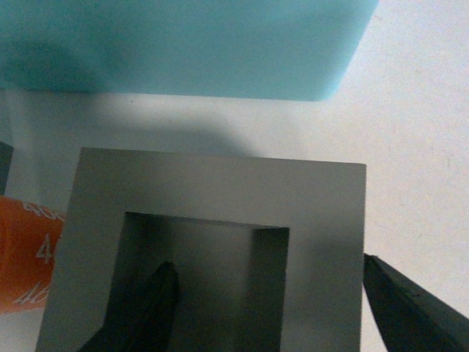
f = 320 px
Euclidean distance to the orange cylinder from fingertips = 8 centimetres
